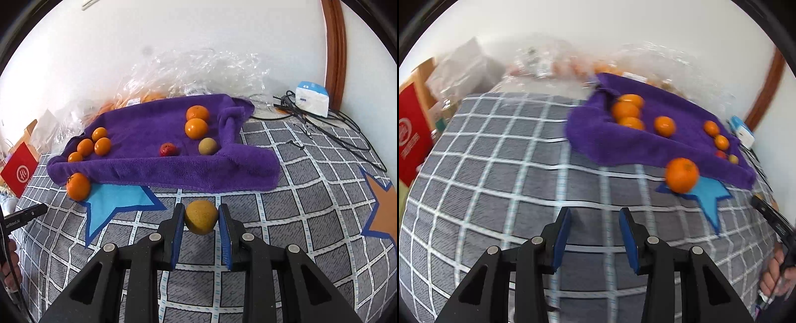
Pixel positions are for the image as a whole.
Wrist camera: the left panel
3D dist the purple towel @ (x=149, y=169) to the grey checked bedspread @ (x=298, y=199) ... 166 mm
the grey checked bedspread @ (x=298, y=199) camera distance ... 137 mm
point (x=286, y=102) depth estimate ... 292 mm
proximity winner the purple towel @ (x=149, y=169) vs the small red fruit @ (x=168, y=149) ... the purple towel
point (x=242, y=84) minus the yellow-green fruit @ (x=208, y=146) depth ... 151 mm
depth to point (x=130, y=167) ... 167 mm
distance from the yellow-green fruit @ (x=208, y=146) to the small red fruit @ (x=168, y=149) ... 53 mm
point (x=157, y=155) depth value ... 216 mm
